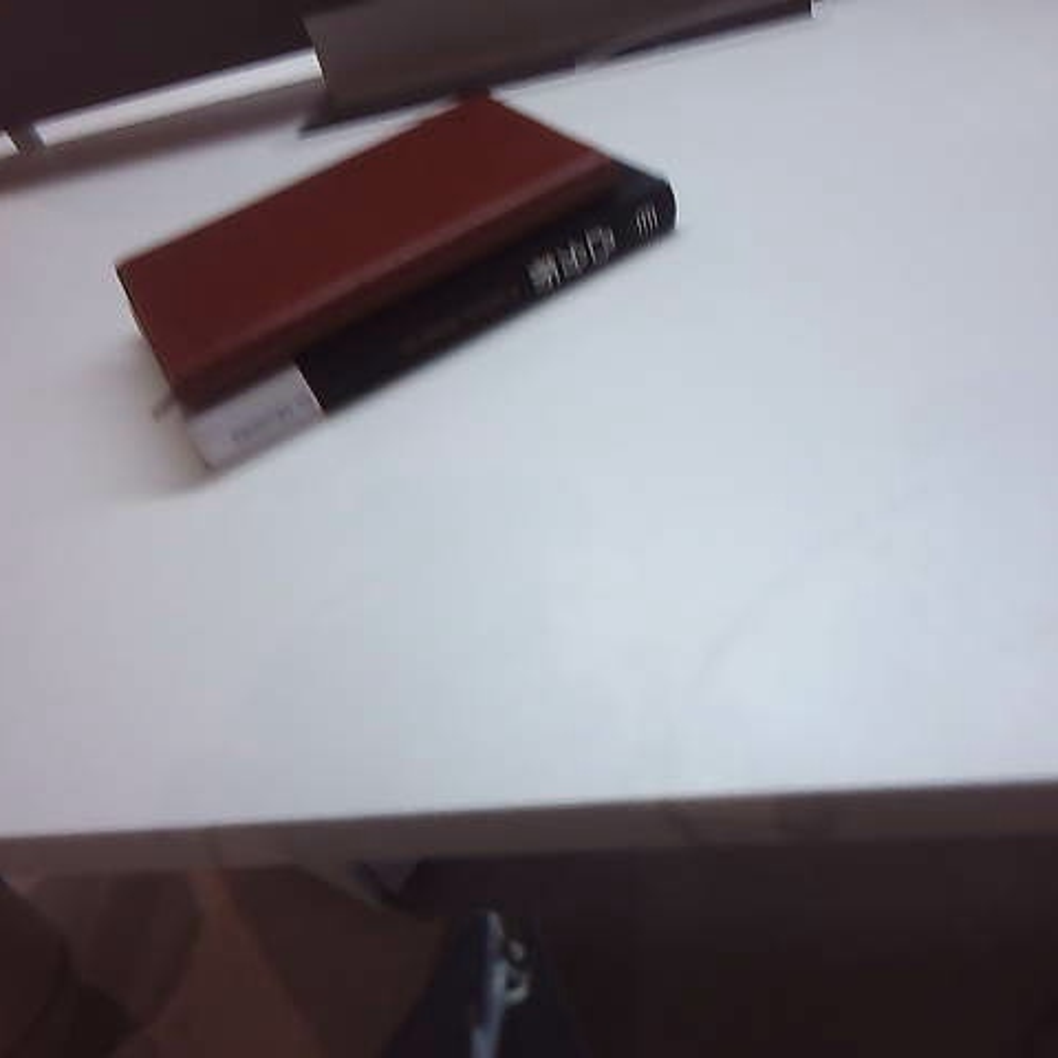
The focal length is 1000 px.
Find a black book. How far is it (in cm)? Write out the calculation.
Position in the image: (347, 364)
Edge pixels: (200, 453), (667, 186)
Size in the image = √((667 − 200)² + (453 − 186)²) = 538 px
True size ≈ 24.4 cm
Depth = focal length × true size / size in the image = 1000 × 24.4 / 538 = 45.4 cm
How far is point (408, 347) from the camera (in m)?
0.449
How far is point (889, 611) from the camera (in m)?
0.288
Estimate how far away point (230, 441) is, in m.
0.431
